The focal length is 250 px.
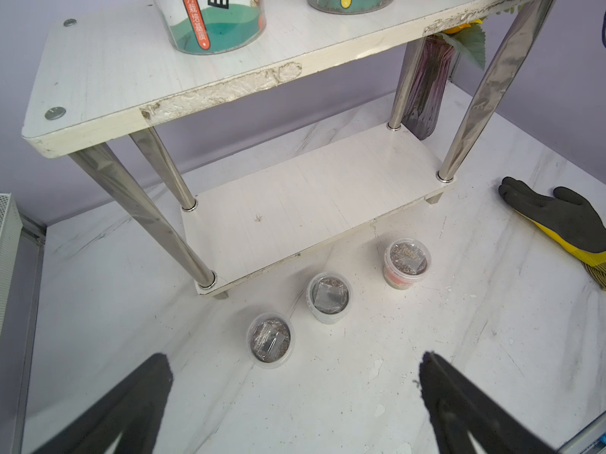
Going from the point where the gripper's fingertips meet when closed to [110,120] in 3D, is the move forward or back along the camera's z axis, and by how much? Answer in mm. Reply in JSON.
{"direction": "forward", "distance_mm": 67}

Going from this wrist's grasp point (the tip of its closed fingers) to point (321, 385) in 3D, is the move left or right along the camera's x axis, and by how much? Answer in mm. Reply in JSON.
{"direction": "right", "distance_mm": 28}

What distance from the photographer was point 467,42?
16.05 inches

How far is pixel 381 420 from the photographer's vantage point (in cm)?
35.4

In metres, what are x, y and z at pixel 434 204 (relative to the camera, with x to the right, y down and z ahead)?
(0.273, -0.044, 0.537)

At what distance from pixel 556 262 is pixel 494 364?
22.3 centimetres

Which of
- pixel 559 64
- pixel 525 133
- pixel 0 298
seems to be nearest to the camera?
pixel 0 298

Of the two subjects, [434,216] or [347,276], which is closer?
[347,276]

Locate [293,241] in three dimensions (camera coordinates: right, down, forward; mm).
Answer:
(-16, 23, 433)

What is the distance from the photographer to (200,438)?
35.3 centimetres

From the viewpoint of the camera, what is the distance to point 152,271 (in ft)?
1.611

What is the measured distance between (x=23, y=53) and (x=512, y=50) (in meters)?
0.700

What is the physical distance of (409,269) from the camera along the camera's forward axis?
15.80 inches

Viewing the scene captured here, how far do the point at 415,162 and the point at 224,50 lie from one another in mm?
427

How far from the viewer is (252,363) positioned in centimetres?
39.9

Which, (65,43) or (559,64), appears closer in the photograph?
(65,43)

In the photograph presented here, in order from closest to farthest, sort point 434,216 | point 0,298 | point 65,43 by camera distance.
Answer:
point 65,43, point 0,298, point 434,216

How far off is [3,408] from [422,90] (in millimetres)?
903

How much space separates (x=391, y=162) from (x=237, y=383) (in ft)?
1.504

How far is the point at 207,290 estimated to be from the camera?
0.395 m

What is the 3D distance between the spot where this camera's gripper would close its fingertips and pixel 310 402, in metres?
0.330

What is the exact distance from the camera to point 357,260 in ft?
1.572

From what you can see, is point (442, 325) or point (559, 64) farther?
point (559, 64)

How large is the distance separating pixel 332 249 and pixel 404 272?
0.141 meters

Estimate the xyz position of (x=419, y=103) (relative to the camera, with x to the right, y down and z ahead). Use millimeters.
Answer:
(261, -260, 578)

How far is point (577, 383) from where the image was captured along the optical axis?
366 mm

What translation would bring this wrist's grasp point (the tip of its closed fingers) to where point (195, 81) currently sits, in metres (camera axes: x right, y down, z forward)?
(-0.073, -0.144, 0.080)
